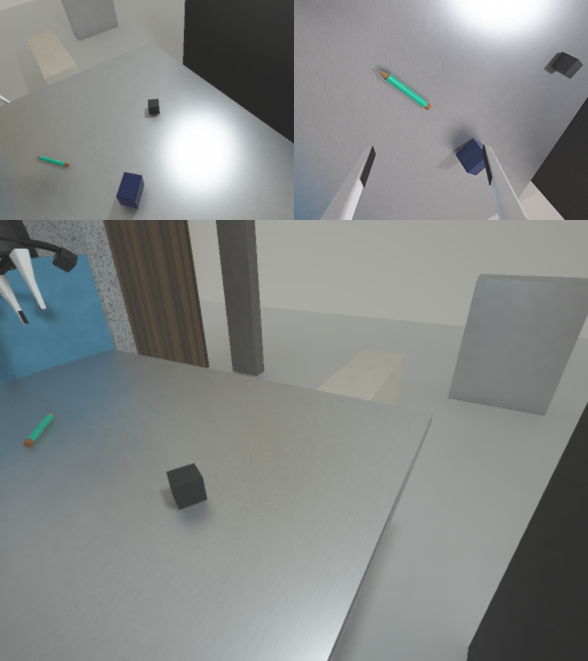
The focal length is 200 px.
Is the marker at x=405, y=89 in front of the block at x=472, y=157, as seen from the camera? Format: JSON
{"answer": true}
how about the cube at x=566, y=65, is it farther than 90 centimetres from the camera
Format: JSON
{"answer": false}
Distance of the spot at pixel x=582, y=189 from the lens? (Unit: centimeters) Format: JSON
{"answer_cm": 107.8}
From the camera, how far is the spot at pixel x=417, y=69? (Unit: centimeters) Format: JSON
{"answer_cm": 32.3}
